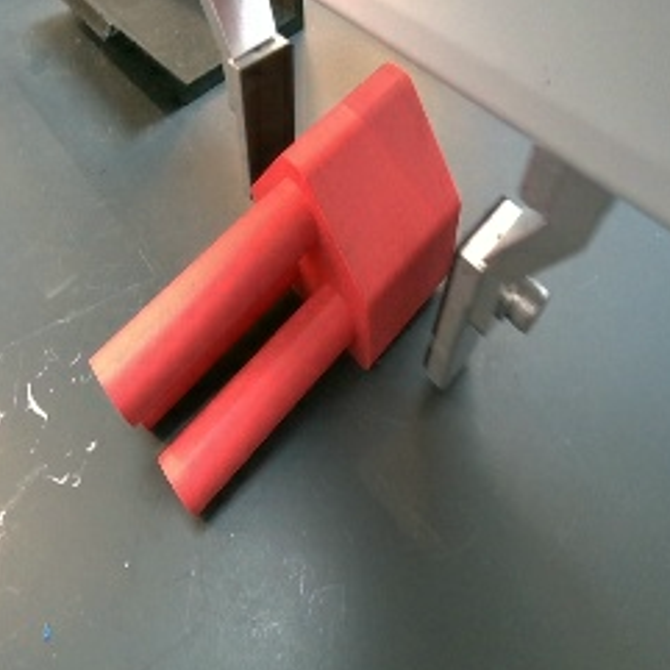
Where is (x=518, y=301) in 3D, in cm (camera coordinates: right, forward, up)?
(4.5, 10.7, 0.6)

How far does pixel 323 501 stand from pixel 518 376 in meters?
0.07

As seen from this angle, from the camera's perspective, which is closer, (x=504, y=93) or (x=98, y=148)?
(x=504, y=93)

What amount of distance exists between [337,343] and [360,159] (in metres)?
0.04

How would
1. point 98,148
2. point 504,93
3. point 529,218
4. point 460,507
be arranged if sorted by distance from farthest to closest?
point 98,148 > point 460,507 > point 529,218 > point 504,93

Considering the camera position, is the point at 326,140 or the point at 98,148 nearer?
the point at 326,140

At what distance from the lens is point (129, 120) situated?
206 mm

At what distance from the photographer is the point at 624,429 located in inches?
5.13

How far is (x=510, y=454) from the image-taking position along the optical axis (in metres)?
0.13

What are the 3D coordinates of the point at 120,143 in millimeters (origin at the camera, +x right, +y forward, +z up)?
(-99, 198, 67)

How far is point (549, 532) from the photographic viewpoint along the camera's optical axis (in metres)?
0.12

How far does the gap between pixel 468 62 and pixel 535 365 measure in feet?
0.30

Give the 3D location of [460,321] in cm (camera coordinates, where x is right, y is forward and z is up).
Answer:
(3.3, 11.7, 0.3)

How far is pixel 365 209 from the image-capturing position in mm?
117

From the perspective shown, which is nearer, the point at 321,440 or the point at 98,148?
the point at 321,440

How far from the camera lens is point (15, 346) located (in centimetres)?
14.6

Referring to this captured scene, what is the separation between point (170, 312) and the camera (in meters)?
0.10

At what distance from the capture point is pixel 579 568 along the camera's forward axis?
0.369ft

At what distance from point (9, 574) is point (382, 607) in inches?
3.91

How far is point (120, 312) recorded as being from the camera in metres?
0.15

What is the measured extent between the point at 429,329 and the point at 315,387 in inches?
1.64

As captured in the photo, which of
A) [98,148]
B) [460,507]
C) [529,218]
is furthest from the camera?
[98,148]

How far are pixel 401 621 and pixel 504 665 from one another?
2.5cm
